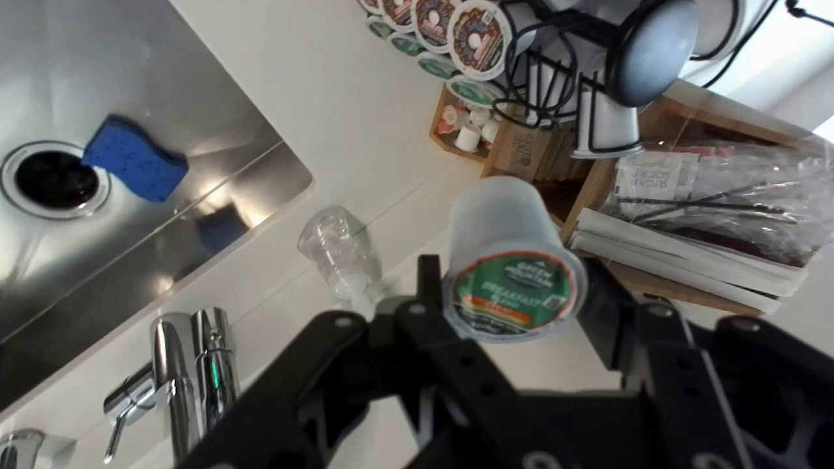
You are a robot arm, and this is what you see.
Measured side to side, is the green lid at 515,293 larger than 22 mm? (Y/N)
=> Y
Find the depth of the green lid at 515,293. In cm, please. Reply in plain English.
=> In this image, the depth of the green lid at 515,293 is roughly 14.7 cm.
